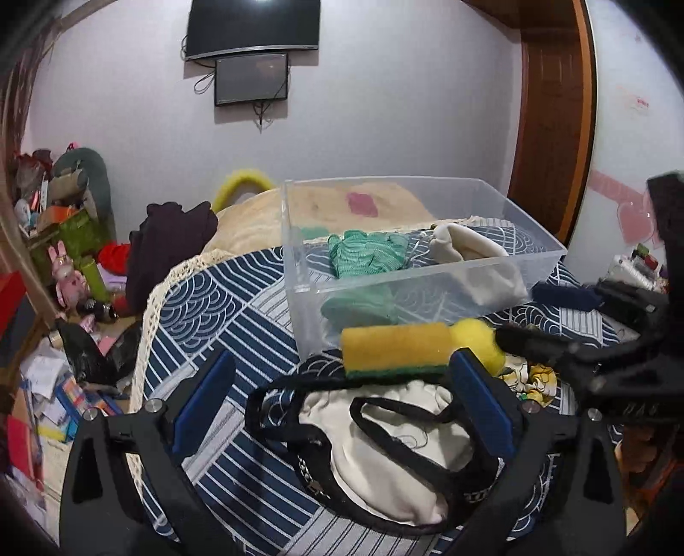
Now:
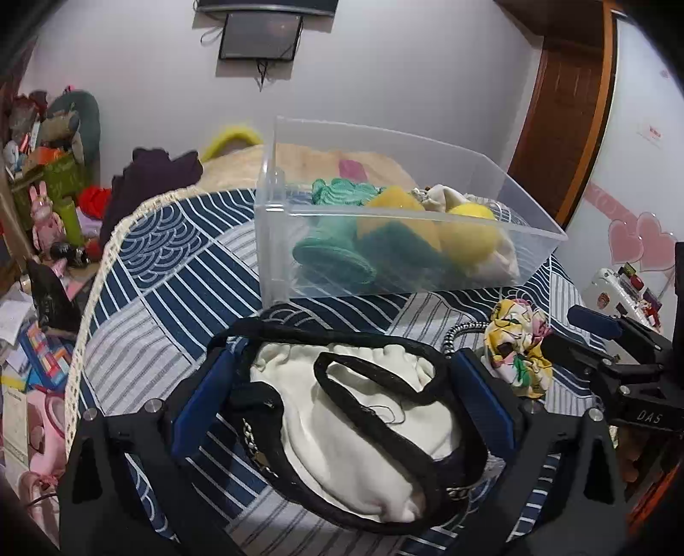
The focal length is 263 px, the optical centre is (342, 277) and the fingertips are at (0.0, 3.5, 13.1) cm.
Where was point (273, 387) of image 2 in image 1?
[319, 427]
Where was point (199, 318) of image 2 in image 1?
[246, 376]
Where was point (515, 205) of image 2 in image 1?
[518, 221]
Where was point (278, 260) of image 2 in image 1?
[310, 321]
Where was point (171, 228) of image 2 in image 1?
[205, 295]
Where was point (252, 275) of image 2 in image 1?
[287, 333]
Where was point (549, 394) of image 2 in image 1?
[564, 401]
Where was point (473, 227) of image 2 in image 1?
[478, 268]
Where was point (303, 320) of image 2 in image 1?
[336, 368]
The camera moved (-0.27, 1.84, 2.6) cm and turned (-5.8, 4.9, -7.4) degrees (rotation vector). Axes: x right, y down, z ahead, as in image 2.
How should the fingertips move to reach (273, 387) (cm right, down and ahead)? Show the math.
Same point in image 1: (319, 427)
Lens distortion: too large to triangulate
Depth ≈ 10.4 cm
Right of the camera ≈ -3.0 cm
Down from the camera ≈ 4.7 cm
From the fingertips = (right, down, depth) − fingertips = (-3.0, 4.7, 10.4) − (0.0, 3.5, 13.1) = (-3.0, 1.2, -2.7) cm
Is that point where the fingertips would close? maybe
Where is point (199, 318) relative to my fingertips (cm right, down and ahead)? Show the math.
Same point in image 1: (246, 376)
Lens distortion: too large to triangulate
Depth ≈ 14.8 cm
Right of the camera ≈ -9.1 cm
Down from the camera ≈ 2.6 cm
From the fingertips = (right, down, depth) − fingertips = (-9.1, 2.6, 14.8) − (0.0, 3.5, 13.1) = (-9.1, -0.9, 1.7) cm
Is that point where the fingertips would close? no
